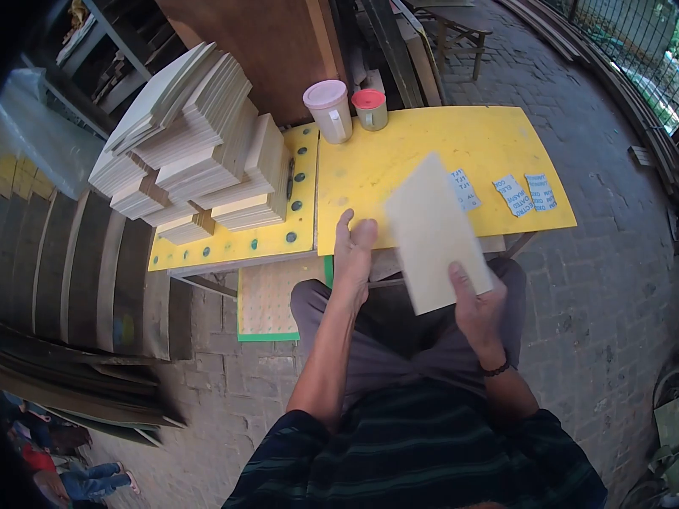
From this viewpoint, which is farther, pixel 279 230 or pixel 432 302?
pixel 279 230

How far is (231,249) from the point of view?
609 mm

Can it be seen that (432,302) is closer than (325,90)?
Yes

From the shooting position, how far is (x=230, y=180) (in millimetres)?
422

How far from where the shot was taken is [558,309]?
812 millimetres

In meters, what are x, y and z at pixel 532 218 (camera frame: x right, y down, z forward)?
(0.411, -0.080, 0.443)

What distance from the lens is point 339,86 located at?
49.7 cm

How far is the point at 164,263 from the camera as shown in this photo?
26.09 inches

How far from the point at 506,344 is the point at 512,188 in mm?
350

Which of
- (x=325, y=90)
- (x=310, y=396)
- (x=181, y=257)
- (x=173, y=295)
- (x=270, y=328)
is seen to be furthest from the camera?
(x=173, y=295)

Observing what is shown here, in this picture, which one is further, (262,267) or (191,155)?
(262,267)

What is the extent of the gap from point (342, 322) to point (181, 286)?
110.4 cm

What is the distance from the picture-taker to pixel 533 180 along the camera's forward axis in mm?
463

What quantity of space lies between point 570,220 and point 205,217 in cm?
89.7

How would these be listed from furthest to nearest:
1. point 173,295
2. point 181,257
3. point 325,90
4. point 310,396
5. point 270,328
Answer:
1. point 173,295
2. point 270,328
3. point 181,257
4. point 325,90
5. point 310,396

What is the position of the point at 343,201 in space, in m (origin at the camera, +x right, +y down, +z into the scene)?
(0.008, -0.117, 0.565)

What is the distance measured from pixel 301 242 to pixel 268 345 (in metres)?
0.721

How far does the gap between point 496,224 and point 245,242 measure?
56.4 cm

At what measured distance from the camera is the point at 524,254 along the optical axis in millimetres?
936

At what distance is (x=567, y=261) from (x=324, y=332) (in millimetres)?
1160

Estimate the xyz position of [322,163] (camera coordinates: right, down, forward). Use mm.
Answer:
(-44, -225, 622)

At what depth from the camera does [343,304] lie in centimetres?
36.1

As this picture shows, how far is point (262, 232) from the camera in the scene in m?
0.597
